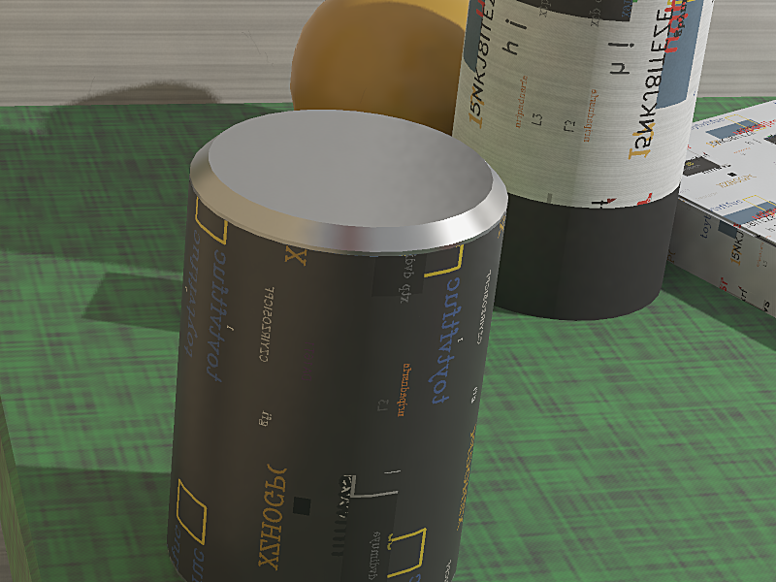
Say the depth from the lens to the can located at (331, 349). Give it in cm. roughly 44.9 cm
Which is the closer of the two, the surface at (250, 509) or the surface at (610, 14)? the surface at (250, 509)
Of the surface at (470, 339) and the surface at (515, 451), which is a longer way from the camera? the surface at (515, 451)
